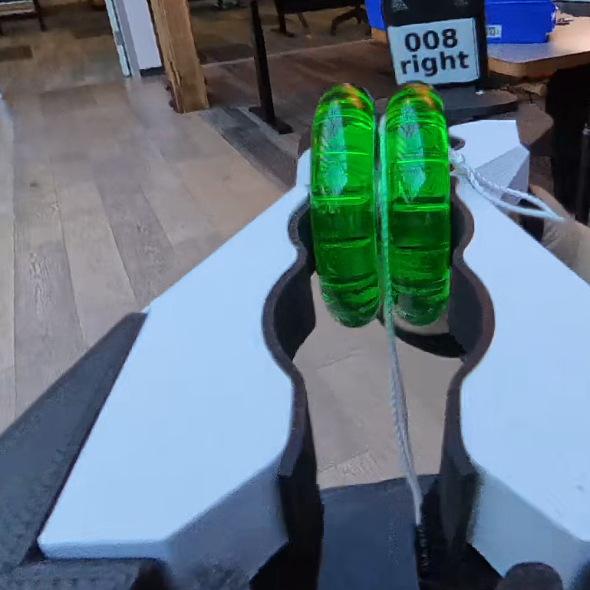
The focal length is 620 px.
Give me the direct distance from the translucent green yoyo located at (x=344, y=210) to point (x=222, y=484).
0.061 m

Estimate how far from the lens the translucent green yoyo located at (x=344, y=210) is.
0.118 m

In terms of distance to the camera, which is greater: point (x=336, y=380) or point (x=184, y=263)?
point (x=184, y=263)

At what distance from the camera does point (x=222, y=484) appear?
0.074 m

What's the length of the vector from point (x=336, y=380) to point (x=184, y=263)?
0.844 m

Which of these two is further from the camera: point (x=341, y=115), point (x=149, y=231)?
point (x=149, y=231)

